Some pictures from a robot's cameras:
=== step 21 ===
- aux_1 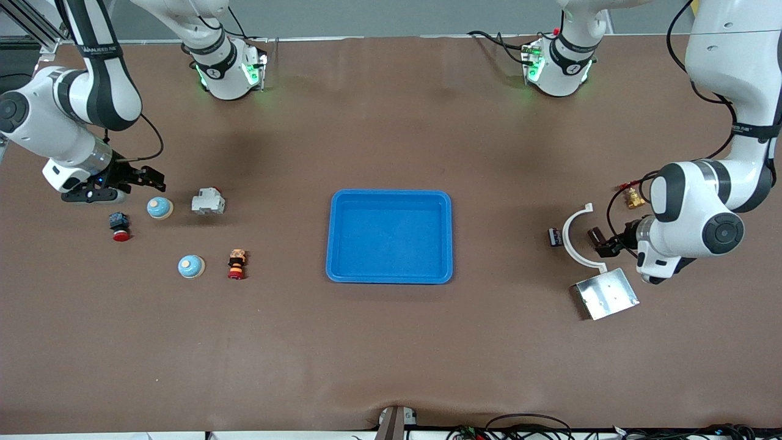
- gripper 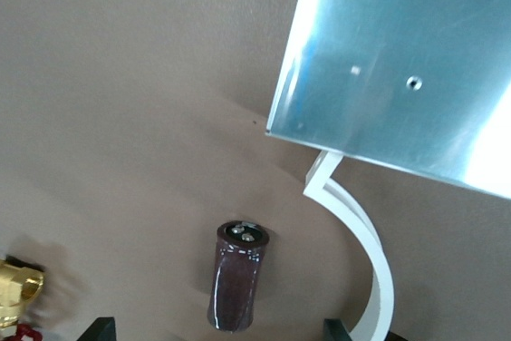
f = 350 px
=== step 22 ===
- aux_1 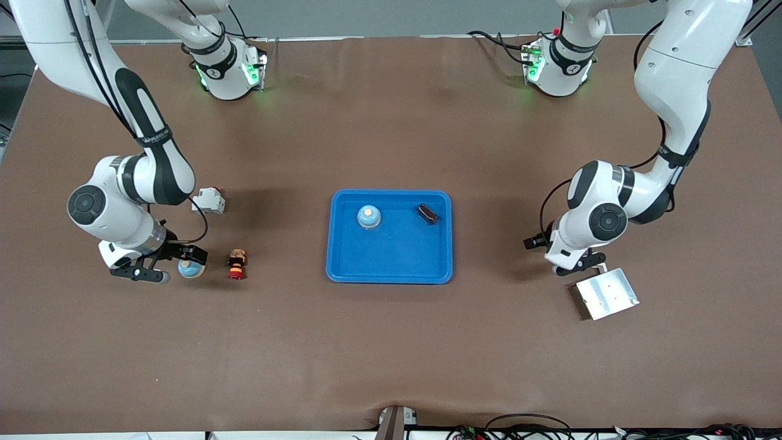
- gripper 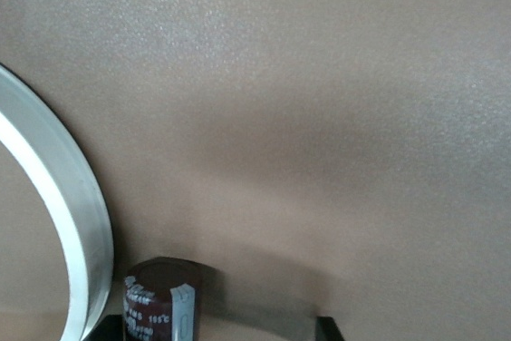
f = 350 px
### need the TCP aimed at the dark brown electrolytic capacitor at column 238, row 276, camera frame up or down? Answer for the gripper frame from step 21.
Up

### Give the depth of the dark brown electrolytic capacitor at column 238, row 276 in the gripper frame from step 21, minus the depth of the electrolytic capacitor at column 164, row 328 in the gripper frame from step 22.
0.069 m

